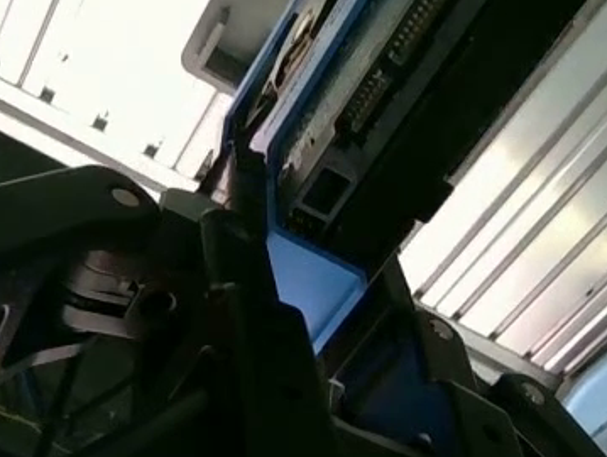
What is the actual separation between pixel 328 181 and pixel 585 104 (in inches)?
16.12

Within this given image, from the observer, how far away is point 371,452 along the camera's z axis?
8.7cm

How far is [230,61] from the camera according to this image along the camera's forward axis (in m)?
0.43

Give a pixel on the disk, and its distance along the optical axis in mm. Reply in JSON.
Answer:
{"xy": [432, 9], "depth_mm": 117}

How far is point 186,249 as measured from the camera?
0.11 metres

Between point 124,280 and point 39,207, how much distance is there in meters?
0.02

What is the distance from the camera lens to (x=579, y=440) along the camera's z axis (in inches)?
4.46

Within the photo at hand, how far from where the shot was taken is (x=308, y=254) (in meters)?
0.12

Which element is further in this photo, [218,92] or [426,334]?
[218,92]

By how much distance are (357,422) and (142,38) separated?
1.234 feet

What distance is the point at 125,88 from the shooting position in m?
0.46

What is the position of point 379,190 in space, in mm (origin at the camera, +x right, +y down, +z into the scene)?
(14, -7, 123)

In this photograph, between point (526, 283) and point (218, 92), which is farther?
point (526, 283)

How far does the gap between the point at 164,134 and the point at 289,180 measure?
357 mm

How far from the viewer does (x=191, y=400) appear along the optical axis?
0.269 feet

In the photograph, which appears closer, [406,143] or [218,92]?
[406,143]

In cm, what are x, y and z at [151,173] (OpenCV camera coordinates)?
(-11.1, -4.0, 48.6)

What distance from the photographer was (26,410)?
5.065 feet
